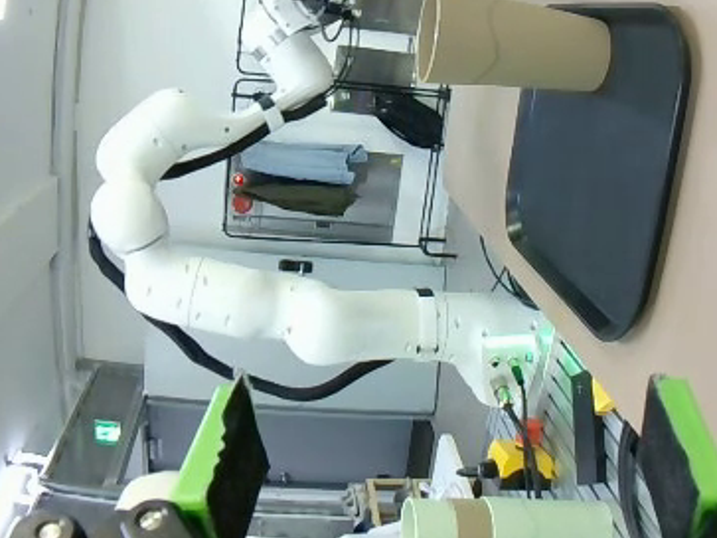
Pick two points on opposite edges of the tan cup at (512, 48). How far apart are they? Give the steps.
Physical span ≈ 6.8 cm
Endpoints: (509, 83), (518, 2)
Apparent span = √((518 - 509)² + (83 - 2)²) = 81 px
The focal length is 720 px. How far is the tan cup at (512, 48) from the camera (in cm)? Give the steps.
Depth = focal length · physical span / apparent span = 720 · 6.8 / 81 = 60.4 cm
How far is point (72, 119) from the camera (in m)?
3.96
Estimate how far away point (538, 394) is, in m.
1.04
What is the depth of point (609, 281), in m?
0.57
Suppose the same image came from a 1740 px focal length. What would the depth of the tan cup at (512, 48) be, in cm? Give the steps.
Depth = focal length · physical span / apparent span = 1740 · 6.8 / 81 = 146.1 cm
